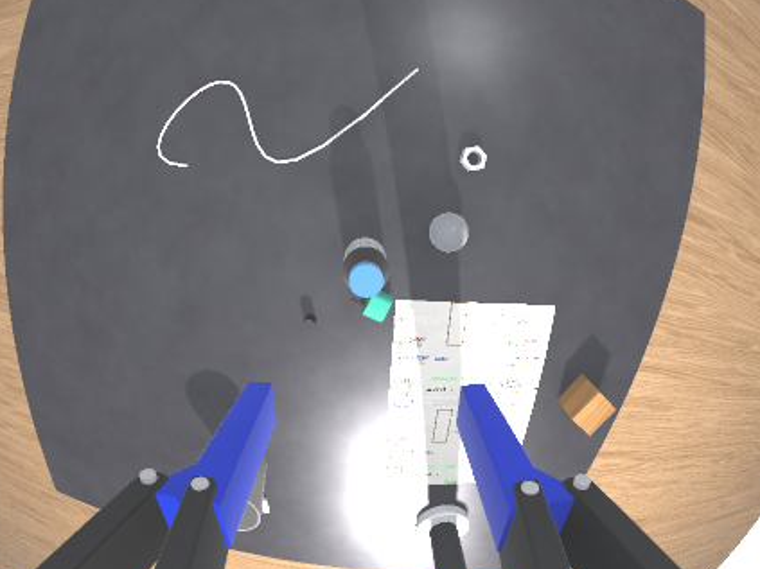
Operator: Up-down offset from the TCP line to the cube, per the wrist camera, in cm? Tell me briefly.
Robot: Around 18.6 centimetres down, I think.
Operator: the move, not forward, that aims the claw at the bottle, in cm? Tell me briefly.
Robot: Adjust 0.2 centimetres left and 0.5 centimetres up.
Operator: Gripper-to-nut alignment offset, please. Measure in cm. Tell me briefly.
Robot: Approximately 12.5 centimetres right and 11.2 centimetres up.
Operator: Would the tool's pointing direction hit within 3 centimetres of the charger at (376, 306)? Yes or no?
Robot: No
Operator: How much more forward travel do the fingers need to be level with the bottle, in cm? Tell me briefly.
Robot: 20.7 centimetres more.
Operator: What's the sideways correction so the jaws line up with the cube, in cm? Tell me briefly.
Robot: Probably 29.6 centimetres right.
